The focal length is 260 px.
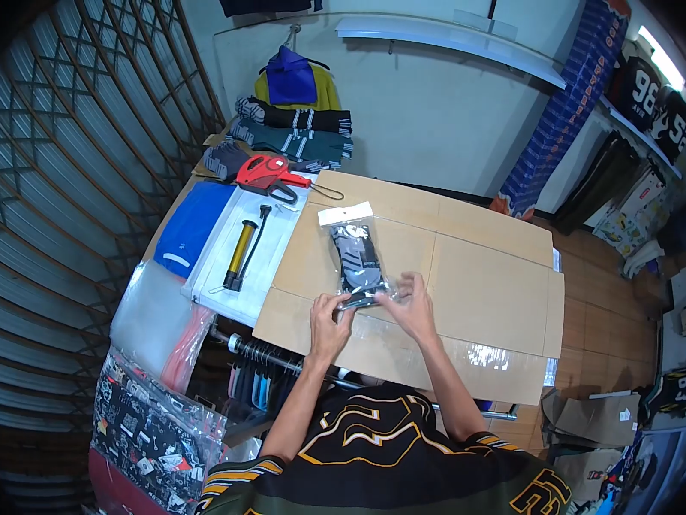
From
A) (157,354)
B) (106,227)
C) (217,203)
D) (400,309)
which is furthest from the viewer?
(106,227)

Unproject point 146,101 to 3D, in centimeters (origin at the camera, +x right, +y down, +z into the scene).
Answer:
(-117.9, -95.3, 104.3)

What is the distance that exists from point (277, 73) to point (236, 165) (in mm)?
602

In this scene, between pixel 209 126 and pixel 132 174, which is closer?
pixel 132 174

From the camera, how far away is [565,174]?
52.70 inches

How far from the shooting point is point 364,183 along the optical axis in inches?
27.99

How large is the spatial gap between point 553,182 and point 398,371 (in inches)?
77.69

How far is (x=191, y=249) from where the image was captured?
2.532 feet

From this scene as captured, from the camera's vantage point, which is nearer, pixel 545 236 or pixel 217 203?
pixel 545 236

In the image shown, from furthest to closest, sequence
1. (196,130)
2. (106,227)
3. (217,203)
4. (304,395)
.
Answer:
(196,130) → (106,227) → (217,203) → (304,395)

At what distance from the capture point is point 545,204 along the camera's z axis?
1577mm

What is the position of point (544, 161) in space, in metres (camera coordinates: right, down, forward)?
(1.185, -0.573, 1.139)

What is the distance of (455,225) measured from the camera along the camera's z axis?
2.126 ft

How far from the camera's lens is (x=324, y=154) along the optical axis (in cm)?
94.6

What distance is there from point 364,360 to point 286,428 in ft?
0.728

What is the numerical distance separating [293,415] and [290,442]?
0.059 meters

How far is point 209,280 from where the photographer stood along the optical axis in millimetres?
623

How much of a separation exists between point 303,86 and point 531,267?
1269 millimetres

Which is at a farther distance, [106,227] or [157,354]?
[106,227]

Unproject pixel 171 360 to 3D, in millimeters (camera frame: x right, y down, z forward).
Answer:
(-466, 276, 563)

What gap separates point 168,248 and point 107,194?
32.23 inches

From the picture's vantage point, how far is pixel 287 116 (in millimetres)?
943

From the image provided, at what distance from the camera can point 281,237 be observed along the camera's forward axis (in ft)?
2.235
